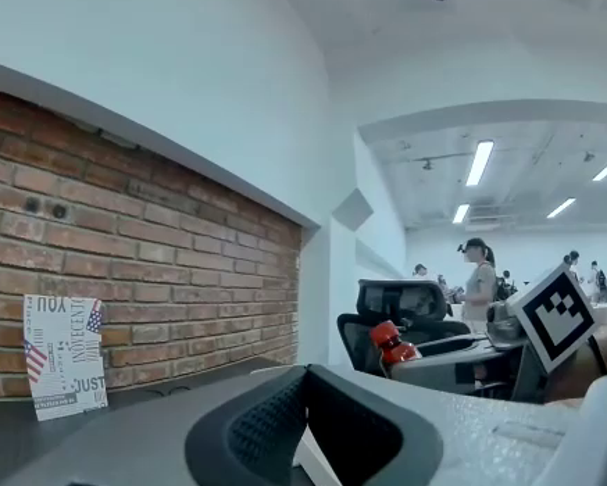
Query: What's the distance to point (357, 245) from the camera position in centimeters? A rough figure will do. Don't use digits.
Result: one hundred seventy-nine centimetres
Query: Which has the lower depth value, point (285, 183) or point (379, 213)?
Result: point (285, 183)
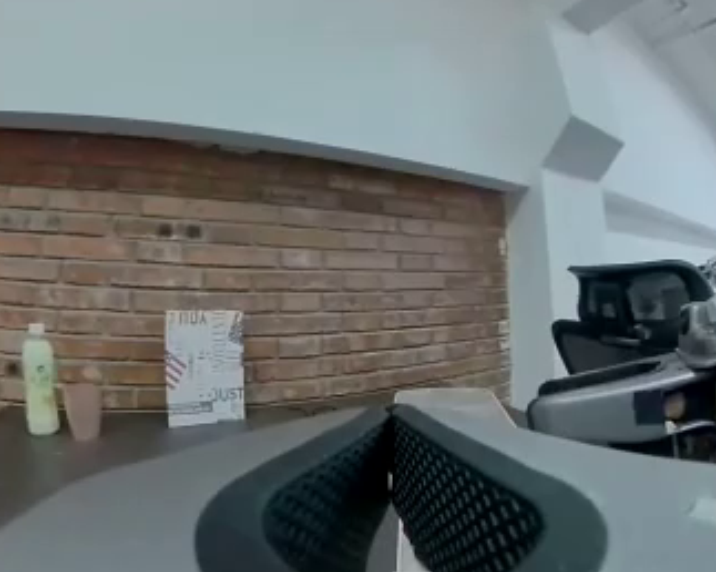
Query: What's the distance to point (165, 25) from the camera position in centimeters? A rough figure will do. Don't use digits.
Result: sixty-five centimetres
